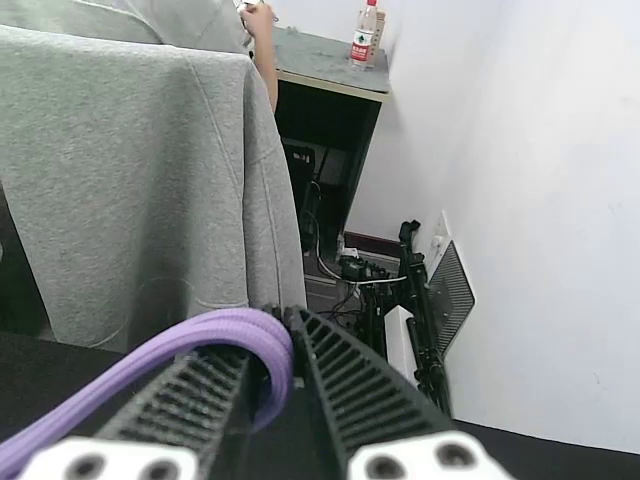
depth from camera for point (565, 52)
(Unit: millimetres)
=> 895
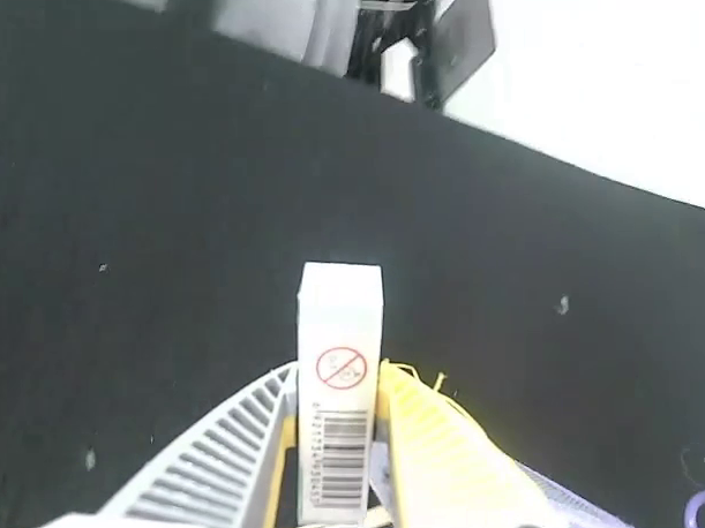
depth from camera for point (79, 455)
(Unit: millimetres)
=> 307
